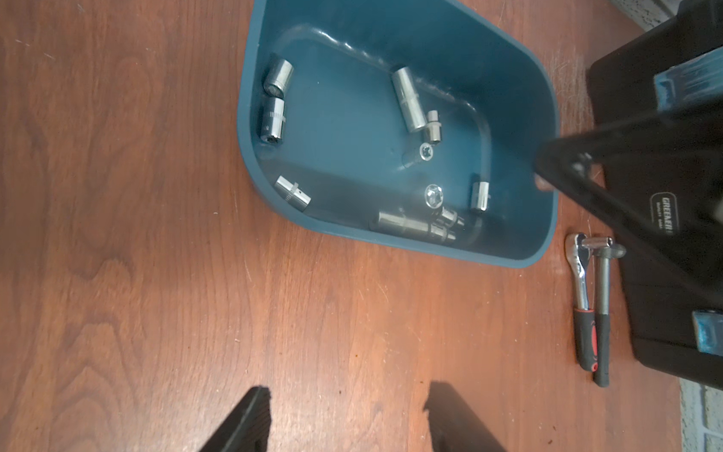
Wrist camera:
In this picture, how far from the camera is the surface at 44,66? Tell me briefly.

Looks like 15.5 cm.

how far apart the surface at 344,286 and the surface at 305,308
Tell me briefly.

About 3.4 cm apart.

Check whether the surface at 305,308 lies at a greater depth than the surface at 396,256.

No.

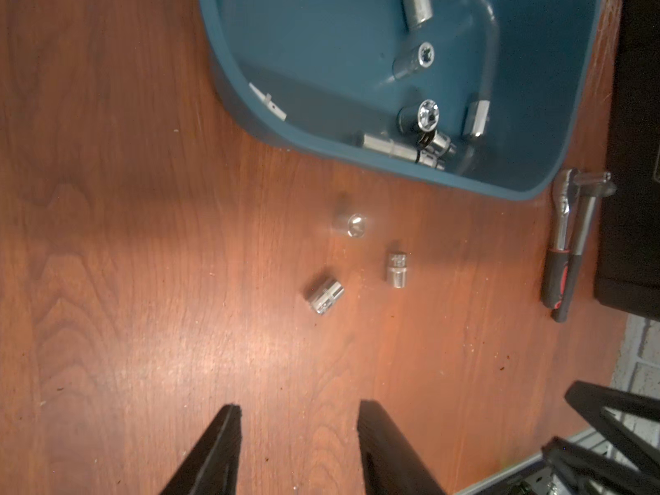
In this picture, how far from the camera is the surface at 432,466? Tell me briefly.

Looks like 31.7 cm.

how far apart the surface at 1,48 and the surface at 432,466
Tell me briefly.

About 45.5 cm apart.

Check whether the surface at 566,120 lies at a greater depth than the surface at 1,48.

Yes.

